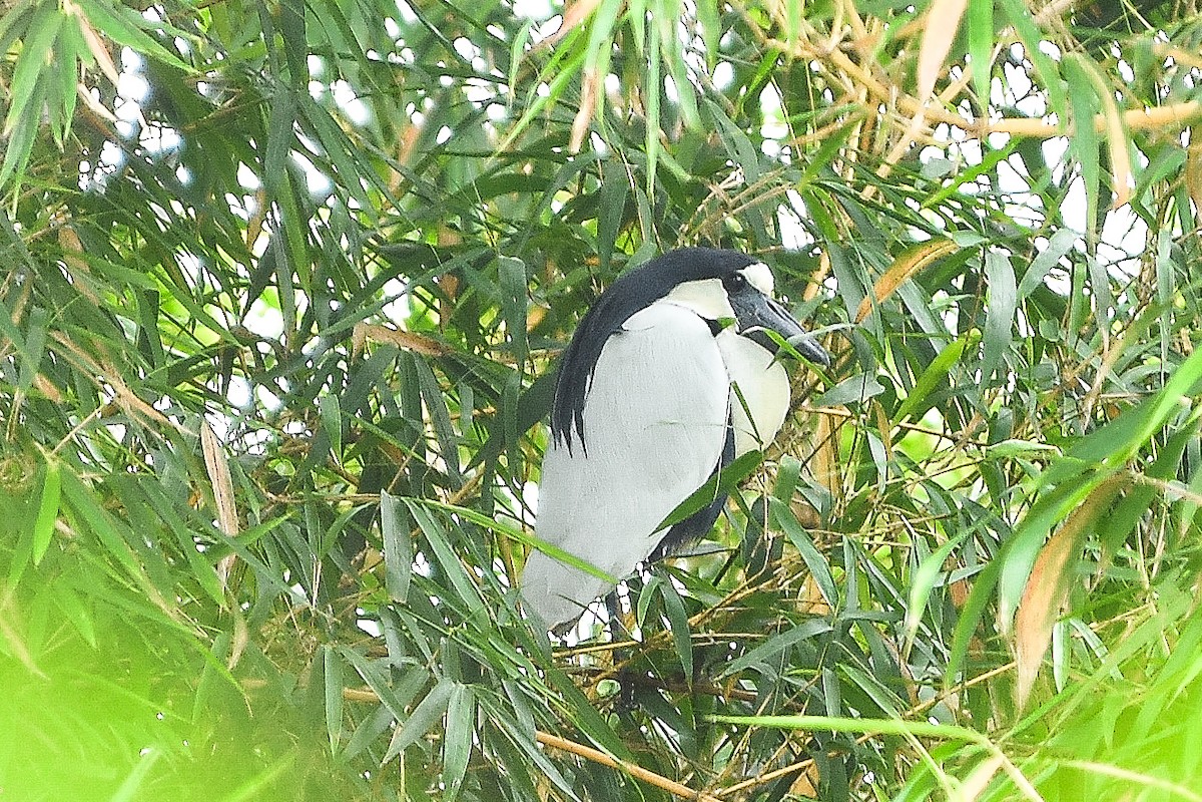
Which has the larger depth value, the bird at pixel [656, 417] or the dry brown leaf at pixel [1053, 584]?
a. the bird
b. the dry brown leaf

a.

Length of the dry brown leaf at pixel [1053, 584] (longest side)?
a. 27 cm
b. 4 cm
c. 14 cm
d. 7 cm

c.

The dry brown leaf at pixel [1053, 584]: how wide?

2 cm

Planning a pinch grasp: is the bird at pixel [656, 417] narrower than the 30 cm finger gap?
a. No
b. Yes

b.

